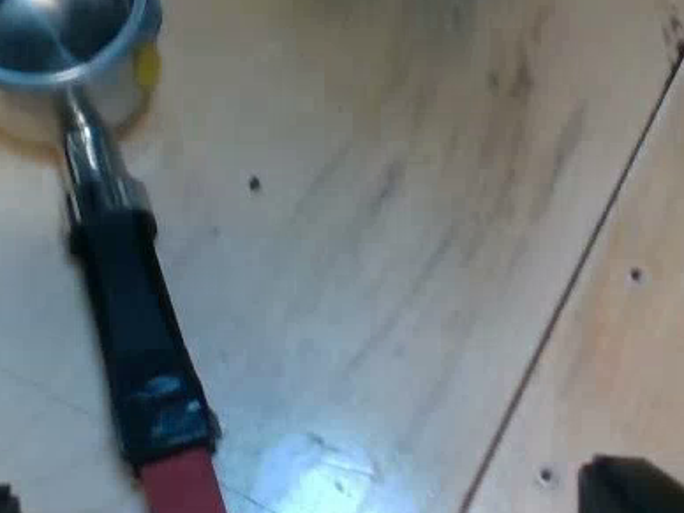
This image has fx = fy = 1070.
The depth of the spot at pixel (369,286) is thirteen inches.
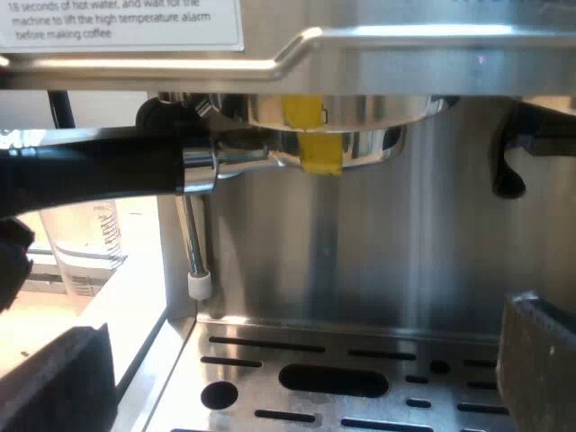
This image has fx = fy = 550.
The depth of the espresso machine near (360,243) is twelve inches.
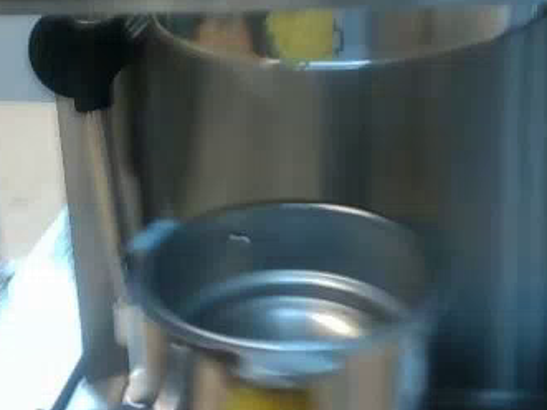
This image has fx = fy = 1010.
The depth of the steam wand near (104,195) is thirteen inches.
